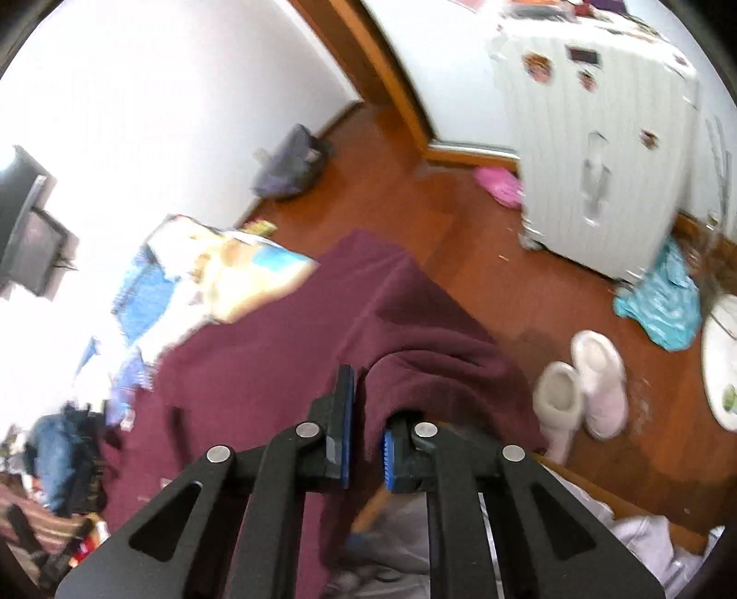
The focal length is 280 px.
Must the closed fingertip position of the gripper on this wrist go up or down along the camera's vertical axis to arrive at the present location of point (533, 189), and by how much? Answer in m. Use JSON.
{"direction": "up", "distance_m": 0.302}

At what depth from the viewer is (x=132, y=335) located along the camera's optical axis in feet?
2.015

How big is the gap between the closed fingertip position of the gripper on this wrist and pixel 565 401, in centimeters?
70.4

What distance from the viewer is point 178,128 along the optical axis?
1086mm

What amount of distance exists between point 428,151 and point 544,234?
608mm

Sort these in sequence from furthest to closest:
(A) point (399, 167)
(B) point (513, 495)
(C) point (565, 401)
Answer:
(A) point (399, 167), (C) point (565, 401), (B) point (513, 495)

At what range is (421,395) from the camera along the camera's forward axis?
83mm

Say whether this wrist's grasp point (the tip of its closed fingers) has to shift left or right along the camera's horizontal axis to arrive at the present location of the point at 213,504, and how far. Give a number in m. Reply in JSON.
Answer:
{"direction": "left", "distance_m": 0.034}

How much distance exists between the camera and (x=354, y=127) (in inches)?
63.22

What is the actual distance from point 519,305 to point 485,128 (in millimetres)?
605

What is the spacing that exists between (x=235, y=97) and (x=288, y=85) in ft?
1.231

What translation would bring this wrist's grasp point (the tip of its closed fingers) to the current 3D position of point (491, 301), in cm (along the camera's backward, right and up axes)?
(-63.5, 38.1, 4.9)

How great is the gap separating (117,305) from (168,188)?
87.6 centimetres

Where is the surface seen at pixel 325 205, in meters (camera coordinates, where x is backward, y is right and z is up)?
(-1.335, -0.168, 0.490)

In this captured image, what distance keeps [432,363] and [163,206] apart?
1673 millimetres

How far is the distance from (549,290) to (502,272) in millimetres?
159

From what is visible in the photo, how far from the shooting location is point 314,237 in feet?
4.136

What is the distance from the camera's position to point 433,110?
0.826 m

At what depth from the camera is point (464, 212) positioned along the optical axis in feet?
3.054

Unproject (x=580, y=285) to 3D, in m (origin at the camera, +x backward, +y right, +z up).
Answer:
(-0.632, 0.632, 0.056)

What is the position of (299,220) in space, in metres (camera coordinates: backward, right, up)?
(-1.390, -0.309, 0.434)

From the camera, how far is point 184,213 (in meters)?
1.331

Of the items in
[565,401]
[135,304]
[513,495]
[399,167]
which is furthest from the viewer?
[399,167]

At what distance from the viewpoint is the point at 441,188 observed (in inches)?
40.31

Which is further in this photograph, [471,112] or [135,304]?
[471,112]

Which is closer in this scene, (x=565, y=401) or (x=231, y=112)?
(x=565, y=401)

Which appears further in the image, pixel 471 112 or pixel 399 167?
pixel 399 167
